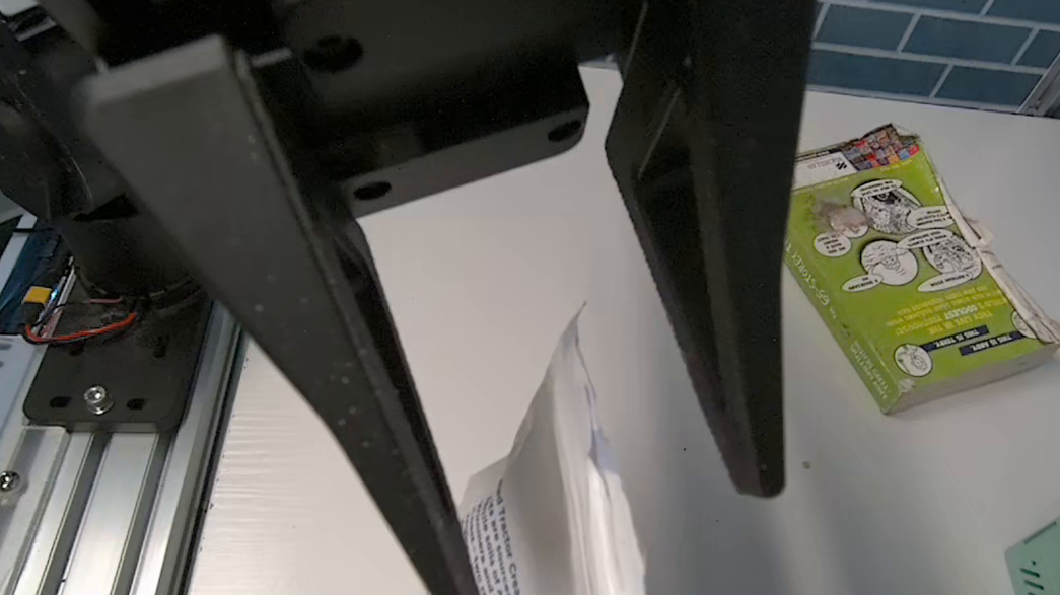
> What's the physical length of the green book (centimetres)? Format: JSON
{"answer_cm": 19.4}
> depth from camera for the green book
(in centimetres) Format: JSON
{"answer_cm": 43.5}
